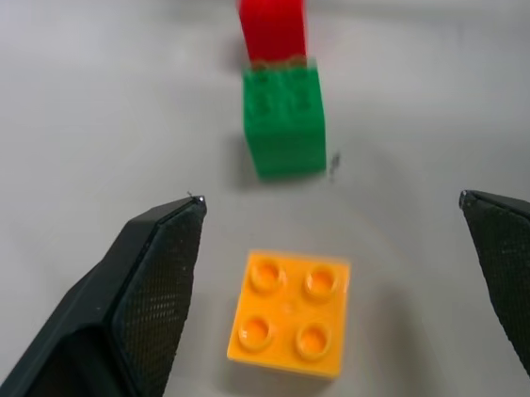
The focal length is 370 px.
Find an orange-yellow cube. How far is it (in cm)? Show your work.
Location: (289, 319)
Edge pixels: (282, 369), (299, 255)
Span in the image = sqrt((299 - 282)**2 + (369 - 255)**2) = 115 px
True span ~ 3.1 cm
Distance = focal length * true span / span in the image = 370 * 3.1 / 115 = 10.0 cm
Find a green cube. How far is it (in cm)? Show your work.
Location: (283, 112)
Edge pixels: (279, 68), (288, 175)
Span in the image = sqrt((288 - 279)**2 + (175 - 68)**2) = 107 px
True span ~ 4.3 cm
Distance = focal length * true span / span in the image = 370 * 4.3 / 107 = 14.9 cm
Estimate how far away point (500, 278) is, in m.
0.083
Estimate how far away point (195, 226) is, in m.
0.095
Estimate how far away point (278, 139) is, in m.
0.139
